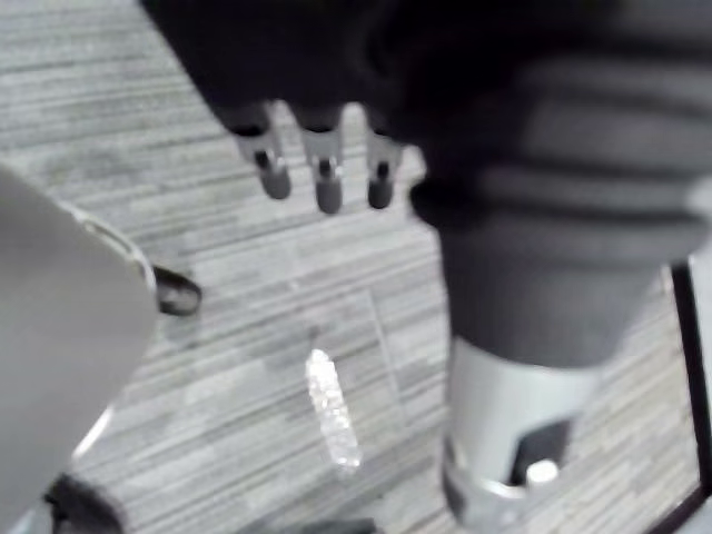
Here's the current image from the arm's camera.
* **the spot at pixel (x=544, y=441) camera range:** 6.4 cm.
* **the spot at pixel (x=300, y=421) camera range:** 63.1 cm.
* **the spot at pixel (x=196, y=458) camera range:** 56.5 cm.
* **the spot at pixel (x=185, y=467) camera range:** 56.0 cm.
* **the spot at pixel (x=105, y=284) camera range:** 13.6 cm.
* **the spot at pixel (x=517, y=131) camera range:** 4.9 cm.
